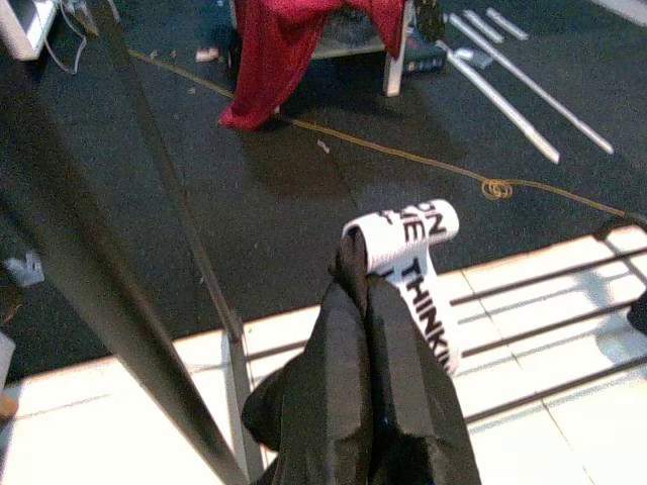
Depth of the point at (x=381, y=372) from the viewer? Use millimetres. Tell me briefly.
68 mm.

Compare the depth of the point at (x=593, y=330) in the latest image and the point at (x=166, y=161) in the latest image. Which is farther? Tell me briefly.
That's the point at (x=593, y=330) in the latest image.

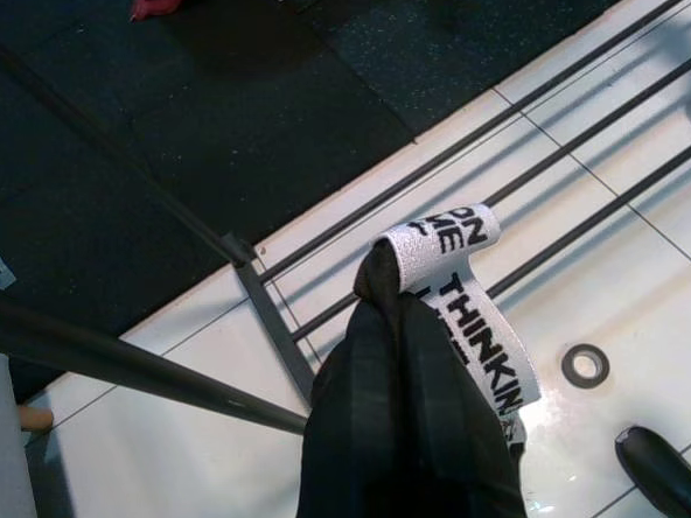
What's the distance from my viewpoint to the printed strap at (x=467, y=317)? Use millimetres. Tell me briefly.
About 116 mm from the camera.

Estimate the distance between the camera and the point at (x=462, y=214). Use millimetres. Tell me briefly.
Its depth is about 124 mm.

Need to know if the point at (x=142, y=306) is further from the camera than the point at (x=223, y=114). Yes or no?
No.

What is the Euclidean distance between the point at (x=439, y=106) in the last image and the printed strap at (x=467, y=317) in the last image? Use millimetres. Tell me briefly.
Approximately 818 mm.

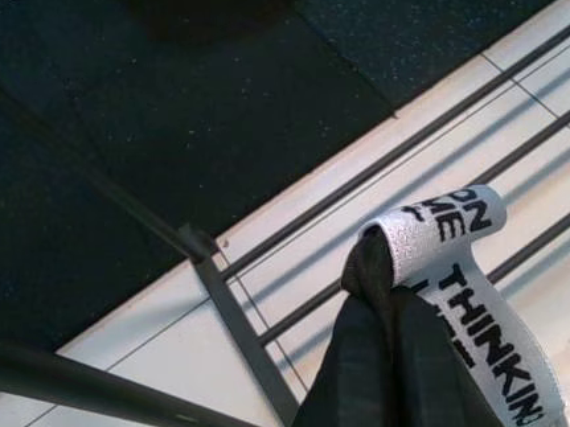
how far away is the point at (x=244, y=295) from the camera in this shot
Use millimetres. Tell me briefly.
791 mm or so.

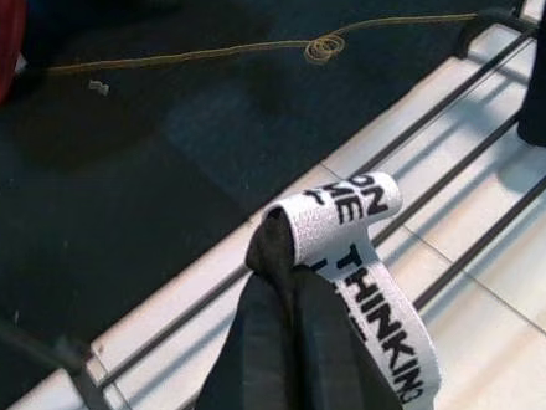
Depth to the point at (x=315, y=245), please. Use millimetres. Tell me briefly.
It's roughly 108 mm from the lens.

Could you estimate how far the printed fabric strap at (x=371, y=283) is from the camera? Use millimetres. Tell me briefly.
It's roughly 121 mm from the lens.

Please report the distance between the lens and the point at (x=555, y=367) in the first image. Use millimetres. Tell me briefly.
833 mm.

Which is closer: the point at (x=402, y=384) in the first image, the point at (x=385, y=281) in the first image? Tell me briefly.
Closer: the point at (x=402, y=384) in the first image

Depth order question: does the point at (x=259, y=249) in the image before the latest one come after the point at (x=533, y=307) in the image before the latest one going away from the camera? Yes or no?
Yes.

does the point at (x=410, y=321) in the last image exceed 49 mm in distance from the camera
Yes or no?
Yes.

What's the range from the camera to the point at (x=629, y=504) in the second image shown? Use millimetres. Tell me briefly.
About 576 mm from the camera.

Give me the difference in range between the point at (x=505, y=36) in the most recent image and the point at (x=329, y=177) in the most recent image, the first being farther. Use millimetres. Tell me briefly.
174 mm.

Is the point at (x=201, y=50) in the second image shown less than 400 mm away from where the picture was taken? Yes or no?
No.

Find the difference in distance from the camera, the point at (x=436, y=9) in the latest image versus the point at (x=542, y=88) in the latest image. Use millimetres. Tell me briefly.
407 mm farther.

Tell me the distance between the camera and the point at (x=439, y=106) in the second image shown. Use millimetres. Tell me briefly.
I'd estimate 865 mm.

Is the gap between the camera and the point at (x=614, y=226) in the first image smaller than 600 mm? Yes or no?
No.

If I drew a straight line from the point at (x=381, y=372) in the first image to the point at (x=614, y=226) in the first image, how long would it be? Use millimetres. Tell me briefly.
It comes to 1216 mm.

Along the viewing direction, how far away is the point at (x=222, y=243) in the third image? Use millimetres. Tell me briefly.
It's about 842 mm away.

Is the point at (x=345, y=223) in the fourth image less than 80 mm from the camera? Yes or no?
No.

